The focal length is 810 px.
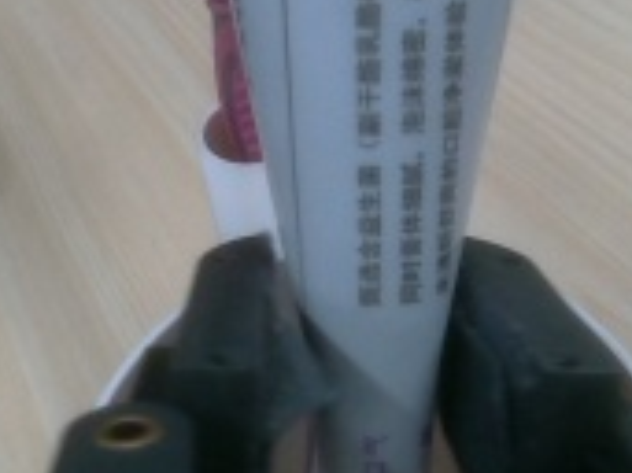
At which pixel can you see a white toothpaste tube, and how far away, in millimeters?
(389, 46), 64 millimeters

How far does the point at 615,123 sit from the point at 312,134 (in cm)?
23.8

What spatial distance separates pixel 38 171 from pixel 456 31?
256mm

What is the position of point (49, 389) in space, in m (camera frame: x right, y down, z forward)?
(-0.077, 0.044, 0.229)

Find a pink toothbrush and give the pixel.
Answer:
[223, 27]

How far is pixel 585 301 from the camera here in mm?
232

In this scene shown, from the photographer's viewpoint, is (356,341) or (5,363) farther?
(5,363)

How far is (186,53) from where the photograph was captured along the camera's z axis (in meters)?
0.33

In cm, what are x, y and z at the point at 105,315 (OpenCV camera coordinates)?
(-6.5, 2.5, 24.5)

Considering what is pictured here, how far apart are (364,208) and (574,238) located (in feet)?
0.63

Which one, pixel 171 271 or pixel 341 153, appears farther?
pixel 171 271

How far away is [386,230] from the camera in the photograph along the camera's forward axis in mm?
72

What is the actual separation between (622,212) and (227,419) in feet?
0.70

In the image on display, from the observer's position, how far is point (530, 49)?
1.029 ft

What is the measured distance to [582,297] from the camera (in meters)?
0.23

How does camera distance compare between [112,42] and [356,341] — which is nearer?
[356,341]

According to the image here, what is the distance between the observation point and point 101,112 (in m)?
0.31

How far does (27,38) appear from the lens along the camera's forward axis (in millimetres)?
356

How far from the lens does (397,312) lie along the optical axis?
0.253 feet
